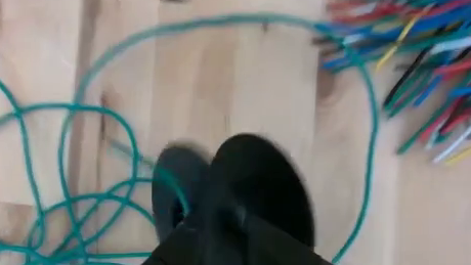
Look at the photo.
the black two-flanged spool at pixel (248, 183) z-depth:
11 centimeters
